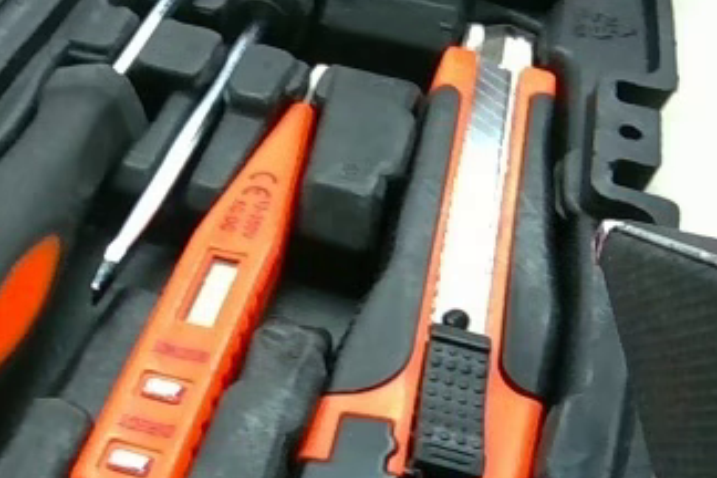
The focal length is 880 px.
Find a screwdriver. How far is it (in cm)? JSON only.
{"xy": [129, 474], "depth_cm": 13.7}
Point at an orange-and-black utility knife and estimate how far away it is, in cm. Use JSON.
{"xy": [425, 410], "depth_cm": 14.4}
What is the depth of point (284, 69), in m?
0.195
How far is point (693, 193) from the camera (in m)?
0.222
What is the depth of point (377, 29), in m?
0.215
